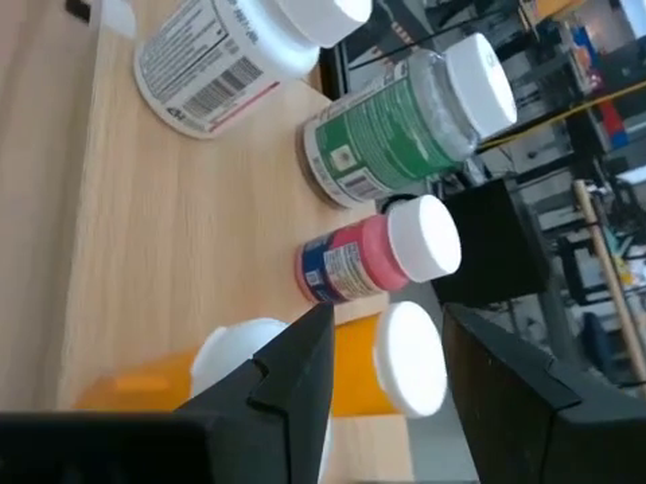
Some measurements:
the green-labelled bottle located at column 408, row 116 depth estimate (centimetres): 22
dist the green-labelled bottle located at column 408, row 116 to the orange bottle located at column 369, row 362 (centimetres): 12
the pink bottle located at column 378, row 256 distance from lens (centimetres): 20
d_depth(the spot at column 35, row 127, the spot at column 123, row 287) (centimetres): 4
the spot at column 464, row 62 compared to the white bottle located at column 245, row 45, nearer: white bottle located at column 245, row 45
